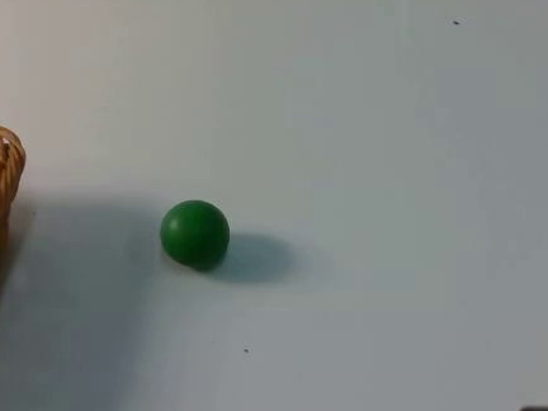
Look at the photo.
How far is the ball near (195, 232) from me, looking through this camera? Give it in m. 0.475 m
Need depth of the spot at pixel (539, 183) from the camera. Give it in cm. 53.6 cm
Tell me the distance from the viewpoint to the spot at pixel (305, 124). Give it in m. 0.595 m
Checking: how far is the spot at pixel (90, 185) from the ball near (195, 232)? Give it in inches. 4.9 in
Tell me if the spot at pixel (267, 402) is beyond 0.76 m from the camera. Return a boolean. false
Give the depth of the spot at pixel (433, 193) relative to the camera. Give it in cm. 53.5 cm
